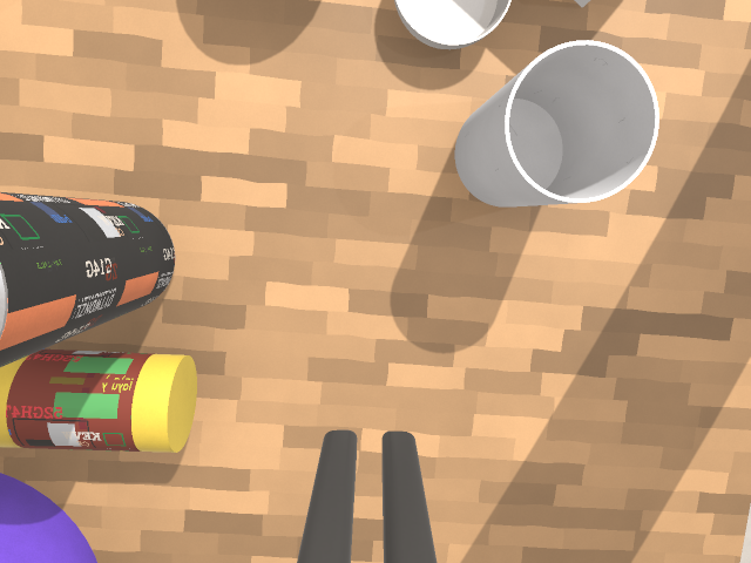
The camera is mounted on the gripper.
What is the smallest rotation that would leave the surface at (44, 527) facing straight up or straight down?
about 79°
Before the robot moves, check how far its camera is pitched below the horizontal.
about 82°
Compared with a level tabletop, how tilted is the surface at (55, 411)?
about 7°
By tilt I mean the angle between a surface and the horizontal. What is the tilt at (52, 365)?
about 60°
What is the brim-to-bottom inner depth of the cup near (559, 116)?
about 7.5cm
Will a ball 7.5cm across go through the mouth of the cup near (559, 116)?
no
